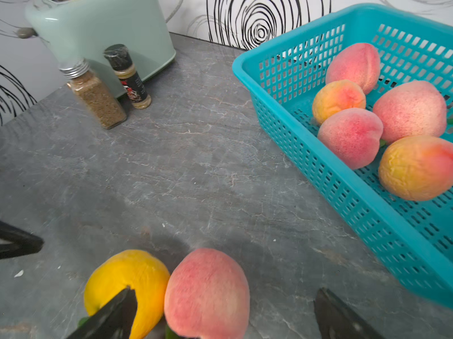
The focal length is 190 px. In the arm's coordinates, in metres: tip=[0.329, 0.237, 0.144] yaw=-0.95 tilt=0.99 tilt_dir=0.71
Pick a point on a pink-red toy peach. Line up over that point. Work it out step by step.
Pink-red toy peach: at (206, 290)
Going straight down, the gripper lands at: (240, 280)
Error right in the image: about -0.027 m
Error up in the image: about -0.007 m
Image right, in the arm's axes = (cos(yaw), sin(yaw)) = (cos(-0.95), sin(-0.95)) = (0.582, -0.813)
Image up, in the arm's axes = (-sin(yaw), cos(yaw)) = (0.813, 0.582)
Move = error right * image right + error up * image up = -0.027 * (0.582, -0.813) + (-0.007) * (0.813, 0.582) = (-0.021, 0.018) m
Target = tip + move = (0.329, 0.237) + (-0.021, 0.018) = (0.308, 0.255) m
Length of the move = sqrt((-0.021)^2 + 0.018^2) = 0.028 m
Already lined up (within 0.02 m)? 0.028 >= 0.02, so no
